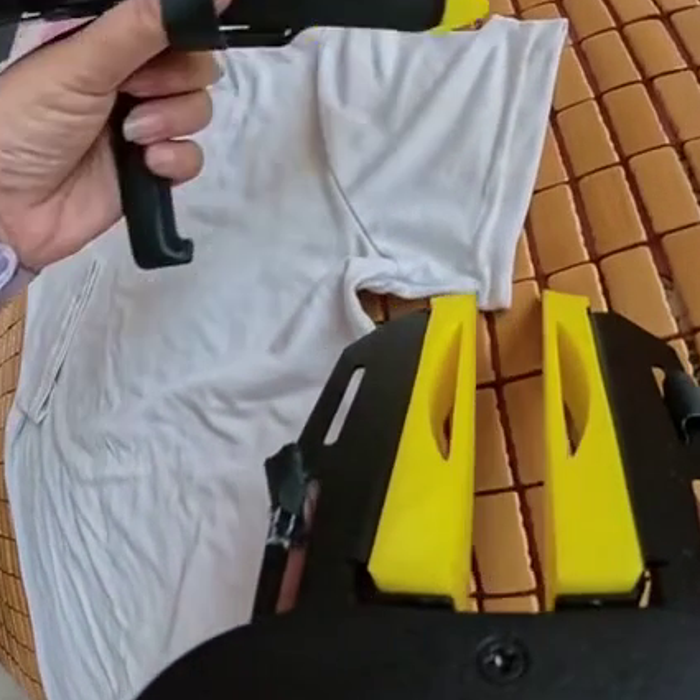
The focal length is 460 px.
The image puts the spot at (x=340, y=326) at a depth of 24 cm.
The spot at (x=422, y=508) lies at roughly 7 cm from the camera.
A straight line from the spot at (x=340, y=326) to the spot at (x=506, y=302) would be 9 cm long.
The spot at (x=160, y=410) has a depth from the camera of 31 cm.
The direct distance between the spot at (x=422, y=508) and the spot at (x=527, y=203) works out to 17 cm.
